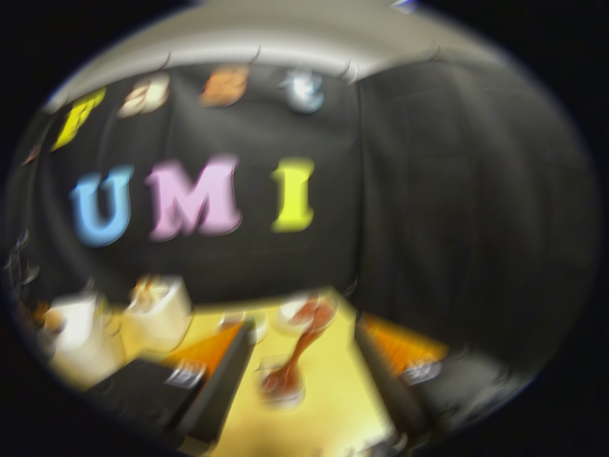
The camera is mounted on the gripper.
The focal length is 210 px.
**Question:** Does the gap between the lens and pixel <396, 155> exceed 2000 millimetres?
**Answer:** Nope

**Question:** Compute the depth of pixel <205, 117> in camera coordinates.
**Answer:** Around 671 millimetres

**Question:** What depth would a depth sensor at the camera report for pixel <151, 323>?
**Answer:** Around 367 millimetres

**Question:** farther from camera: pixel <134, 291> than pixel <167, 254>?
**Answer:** Nope

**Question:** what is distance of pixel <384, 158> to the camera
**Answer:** Around 933 millimetres

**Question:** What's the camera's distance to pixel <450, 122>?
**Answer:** Around 606 millimetres

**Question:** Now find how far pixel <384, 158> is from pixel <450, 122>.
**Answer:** Around 431 millimetres

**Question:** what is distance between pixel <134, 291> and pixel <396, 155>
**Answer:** Around 1221 millimetres

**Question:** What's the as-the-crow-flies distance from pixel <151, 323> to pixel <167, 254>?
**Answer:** Around 374 millimetres

